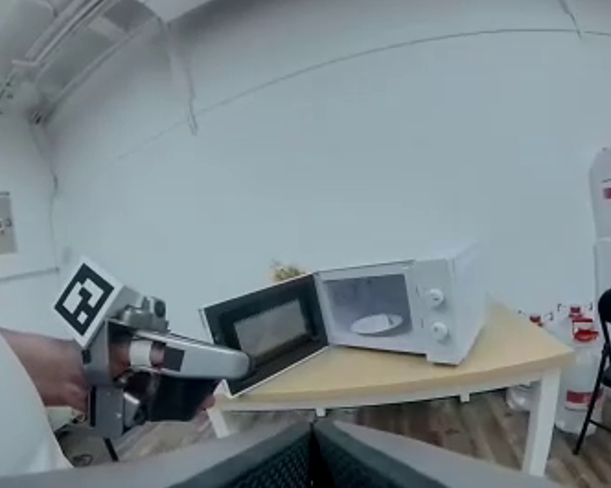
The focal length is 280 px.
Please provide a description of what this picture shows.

A white microwave with its door open stands on a wooden-topped table against a pale wall, while a person's arm with a gripper device bearing a black-and-white marker reaches in from the left.

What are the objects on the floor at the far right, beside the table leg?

They appear to be large clear plastic bottles with red caps and labels.

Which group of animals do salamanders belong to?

Amphibians.

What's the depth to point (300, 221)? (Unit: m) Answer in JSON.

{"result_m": 1.6}

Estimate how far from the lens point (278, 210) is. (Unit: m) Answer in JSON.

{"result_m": 1.6}

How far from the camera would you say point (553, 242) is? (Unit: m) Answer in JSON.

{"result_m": 1.2}

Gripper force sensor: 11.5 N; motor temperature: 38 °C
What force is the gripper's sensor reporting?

The gripper force sensor is reporting 11.5 N.

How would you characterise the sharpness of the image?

Somewhat soft and slightly blurry.

